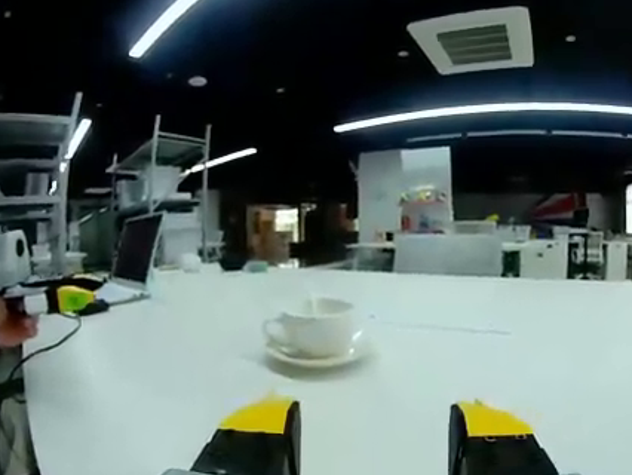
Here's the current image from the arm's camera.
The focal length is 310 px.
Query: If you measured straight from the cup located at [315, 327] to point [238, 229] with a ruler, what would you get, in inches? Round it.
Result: Looks like 215 inches.
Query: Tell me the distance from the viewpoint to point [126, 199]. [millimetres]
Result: 3085 millimetres, roughly.
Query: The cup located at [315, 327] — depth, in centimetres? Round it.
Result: Somewhere near 36 centimetres.
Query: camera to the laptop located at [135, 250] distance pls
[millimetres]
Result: Maybe 917 millimetres.
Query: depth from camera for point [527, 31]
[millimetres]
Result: Roughly 1575 millimetres.
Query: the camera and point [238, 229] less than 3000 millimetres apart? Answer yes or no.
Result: No
